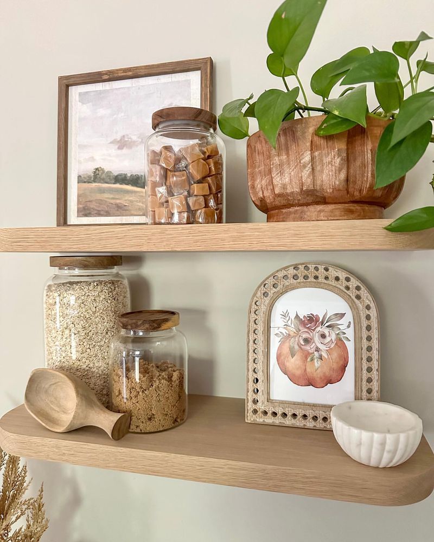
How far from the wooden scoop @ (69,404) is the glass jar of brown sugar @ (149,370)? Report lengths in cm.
approximately 13.4 cm
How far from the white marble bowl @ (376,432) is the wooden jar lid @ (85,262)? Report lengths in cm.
approximately 48.5 cm
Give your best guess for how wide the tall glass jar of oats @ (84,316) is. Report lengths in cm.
approximately 12.9 cm
